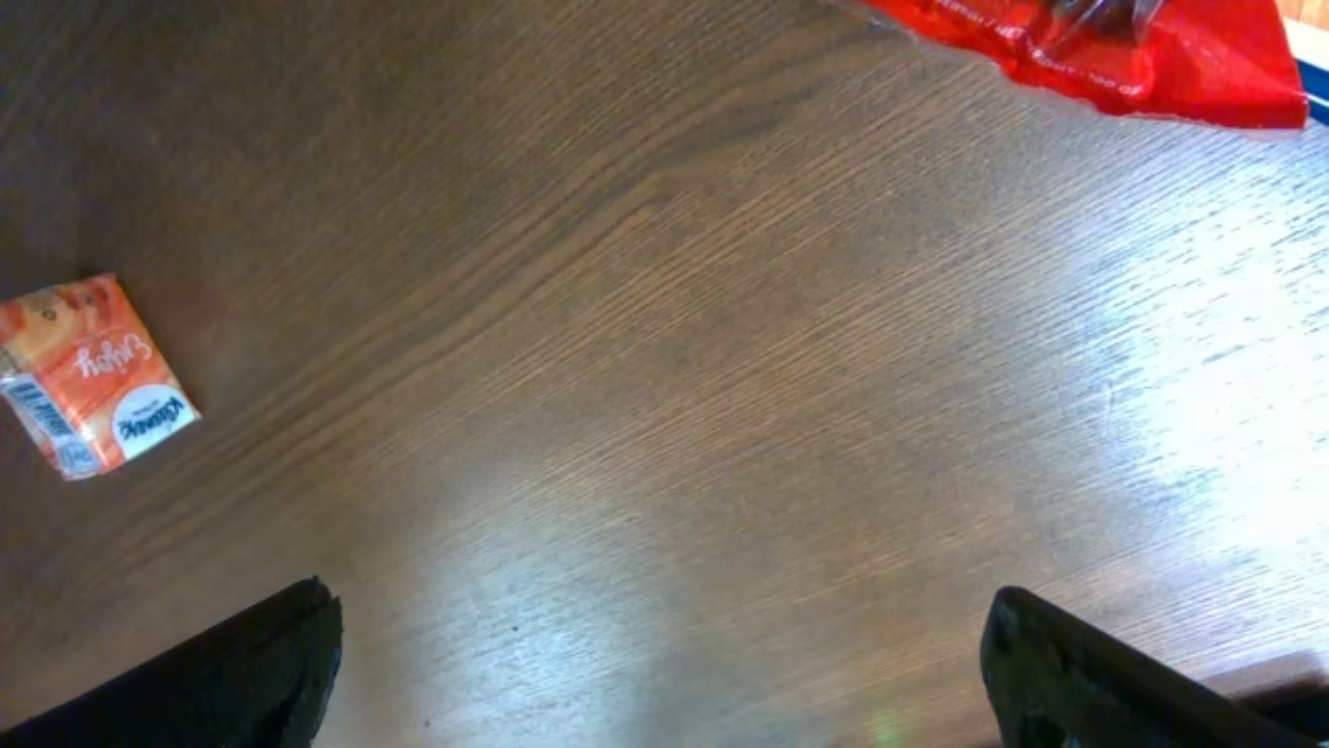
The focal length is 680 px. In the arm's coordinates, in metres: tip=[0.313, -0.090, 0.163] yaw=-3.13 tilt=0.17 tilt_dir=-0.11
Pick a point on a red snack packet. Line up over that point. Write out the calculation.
Red snack packet: at (1159, 59)
Where the gripper would land: (738, 286)
Offset right in the picture ~ 0.088 m
Offset up in the picture ~ 0.074 m
Picture right, in the arm's axes = (cos(yaw), sin(yaw)) = (cos(-3.13), sin(-3.13)) = (-1.000, -0.012)
Picture up, in the arm's axes = (-sin(yaw), cos(yaw)) = (0.012, -1.000)
Move = offset right * picture right + offset up * picture up = 0.088 * (-1.000, -0.012) + 0.074 * (0.012, -1.000) = (-0.087, -0.075) m
Target = tip + move = (0.313, -0.090) + (-0.087, -0.075) = (0.226, -0.165) m
Distance to move = sqrt((-0.087)**2 + (-0.075)**2) = 0.115 m
Already lined up (within 0.02 m)? 0.115 >= 0.02, so no
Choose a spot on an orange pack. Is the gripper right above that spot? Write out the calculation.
Orange pack: at (90, 387)
Where the gripper would land: (738, 286)
Offset right in the picture ~ -0.263 m
Offset up in the picture ~ -0.047 m
Picture right, in the arm's axes = (cos(yaw), sin(yaw)) = (cos(-3.13), sin(-3.13)) = (-1.000, -0.012)
Picture up, in the arm's axes = (-sin(yaw), cos(yaw)) = (0.012, -1.000)
Move = offset right * picture right + offset up * picture up = -0.263 * (-1.000, -0.012) + (-0.047) * (0.012, -1.000) = (0.262, 0.050) m
Target = tip + move = (0.313, -0.090) + (0.262, 0.050) = (0.575, -0.040) m
Distance to move = sqrt(0.262**2 + 0.050**2) = 0.267 m
Lined up (within 0.02 m)? 0.267 >= 0.02, so no
